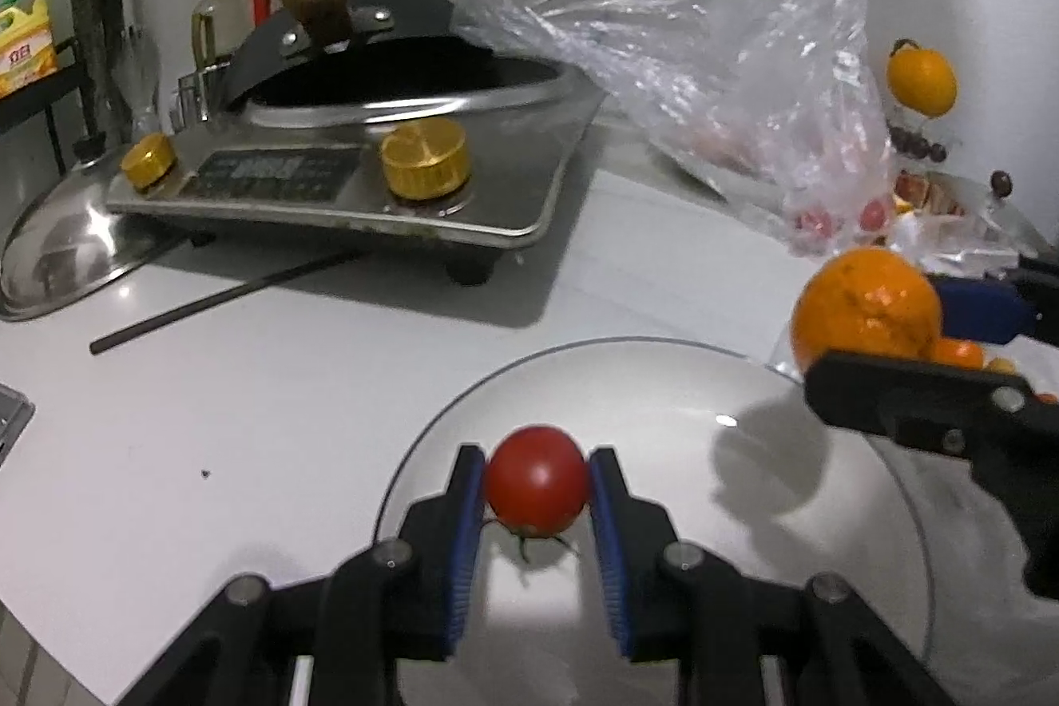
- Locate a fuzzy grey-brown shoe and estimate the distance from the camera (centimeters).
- I don't see a fuzzy grey-brown shoe.
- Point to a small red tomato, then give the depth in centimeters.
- (536, 491), 10.8 cm
